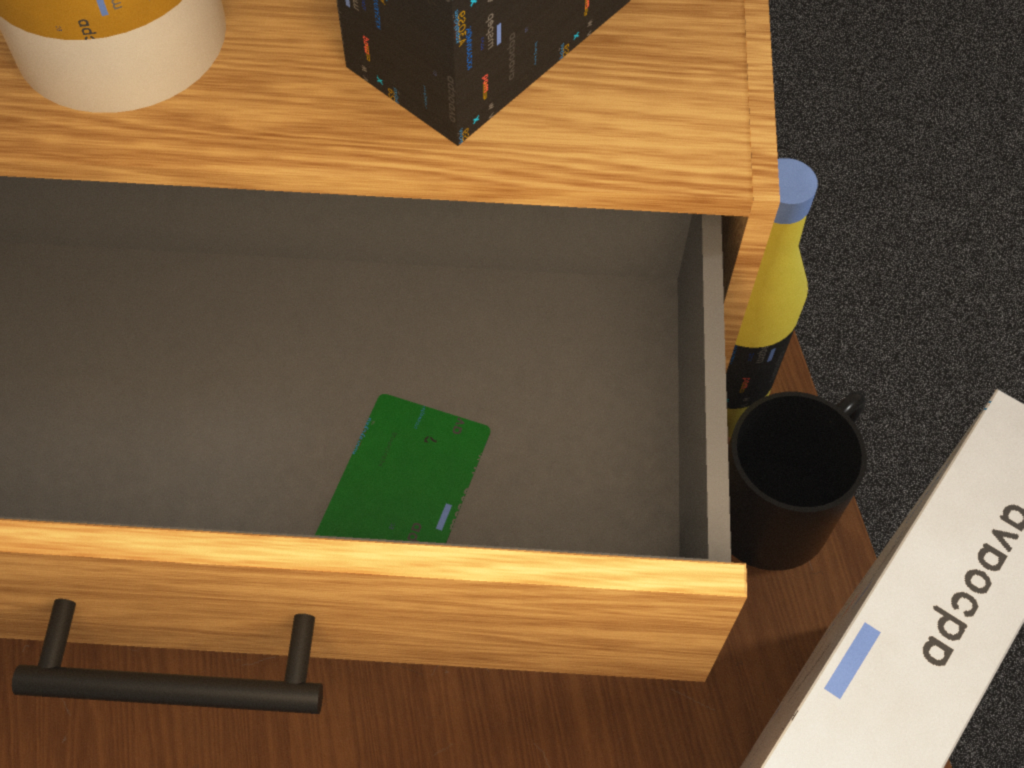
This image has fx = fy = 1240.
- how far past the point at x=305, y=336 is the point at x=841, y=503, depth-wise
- Approx. 5.0 inches
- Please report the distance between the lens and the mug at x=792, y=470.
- Approx. 32.0 inches
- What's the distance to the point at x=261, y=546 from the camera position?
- Approx. 16.7 inches
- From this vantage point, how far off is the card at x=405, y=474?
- Approx. 21.5 inches
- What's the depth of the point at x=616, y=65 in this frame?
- Approx. 20.4 inches
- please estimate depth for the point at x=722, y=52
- Approx. 20.6 inches
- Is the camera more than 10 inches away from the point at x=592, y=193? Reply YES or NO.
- YES
